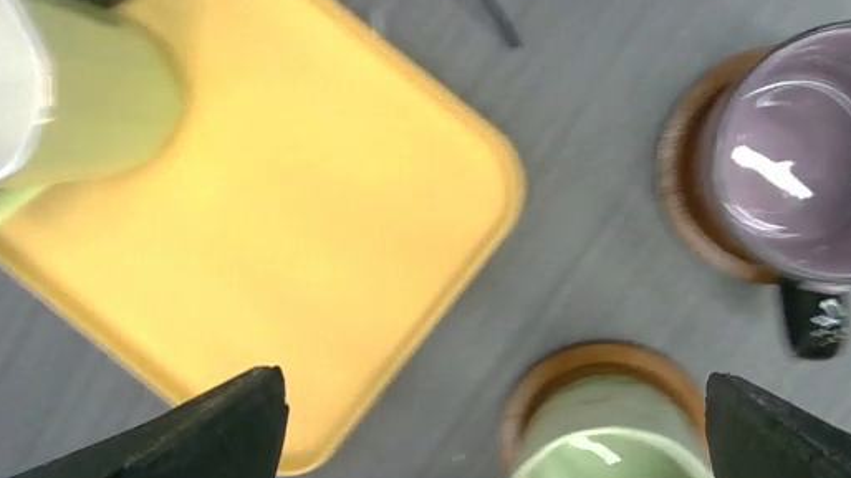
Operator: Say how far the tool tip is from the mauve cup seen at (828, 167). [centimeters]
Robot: about 24.5 centimeters
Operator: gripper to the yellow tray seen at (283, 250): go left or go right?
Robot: left
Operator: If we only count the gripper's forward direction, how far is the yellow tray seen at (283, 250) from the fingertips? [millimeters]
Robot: about 178 millimeters
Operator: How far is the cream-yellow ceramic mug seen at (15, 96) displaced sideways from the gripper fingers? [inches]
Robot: 8.0 inches left
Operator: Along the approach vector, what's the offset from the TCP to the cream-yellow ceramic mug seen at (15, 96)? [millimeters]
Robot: about 172 millimeters
